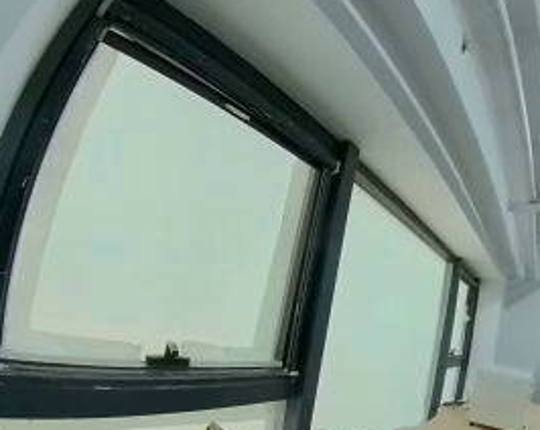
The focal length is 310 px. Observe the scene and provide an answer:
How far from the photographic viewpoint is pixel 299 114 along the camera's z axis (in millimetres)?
1037

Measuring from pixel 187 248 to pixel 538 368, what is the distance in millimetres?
4133

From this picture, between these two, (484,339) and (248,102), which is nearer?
(248,102)

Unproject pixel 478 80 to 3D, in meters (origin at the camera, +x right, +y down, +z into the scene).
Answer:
(0.656, -0.494, 0.868)

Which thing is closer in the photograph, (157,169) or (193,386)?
(193,386)

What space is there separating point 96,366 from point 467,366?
3.327m

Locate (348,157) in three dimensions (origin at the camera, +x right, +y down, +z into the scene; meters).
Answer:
(0.282, -0.223, 1.132)

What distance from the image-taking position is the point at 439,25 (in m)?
0.800

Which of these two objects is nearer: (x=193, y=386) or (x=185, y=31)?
(x=193, y=386)

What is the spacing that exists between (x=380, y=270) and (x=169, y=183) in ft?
3.557

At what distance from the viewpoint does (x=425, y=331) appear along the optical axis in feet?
6.130

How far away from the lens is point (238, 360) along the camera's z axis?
0.887 m

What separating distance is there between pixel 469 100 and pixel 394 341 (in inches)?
51.56

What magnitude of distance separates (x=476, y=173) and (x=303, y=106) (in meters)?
1.051

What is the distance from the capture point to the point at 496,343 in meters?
2.391

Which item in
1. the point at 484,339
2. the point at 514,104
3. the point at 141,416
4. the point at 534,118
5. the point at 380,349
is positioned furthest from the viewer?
the point at 484,339

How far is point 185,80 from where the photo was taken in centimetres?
77.2

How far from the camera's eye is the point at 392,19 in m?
0.856

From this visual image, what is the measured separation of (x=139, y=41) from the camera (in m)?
0.684

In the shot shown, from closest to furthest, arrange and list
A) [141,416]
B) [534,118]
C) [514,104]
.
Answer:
[141,416] → [514,104] → [534,118]

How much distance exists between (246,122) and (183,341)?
24.41 inches

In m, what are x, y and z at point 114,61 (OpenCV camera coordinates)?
(-0.378, -0.372, 0.722)

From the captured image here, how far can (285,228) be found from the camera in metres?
1.059
